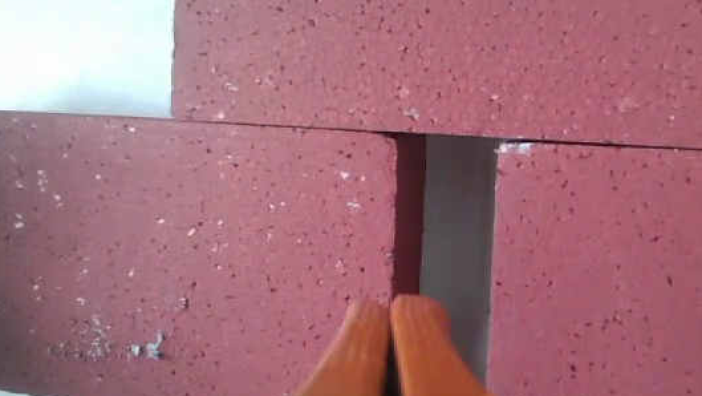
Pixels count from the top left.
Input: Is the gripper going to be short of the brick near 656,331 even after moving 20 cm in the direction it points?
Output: no
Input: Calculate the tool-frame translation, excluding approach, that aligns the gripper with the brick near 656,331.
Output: right by 8.6 cm / down by 5.1 cm
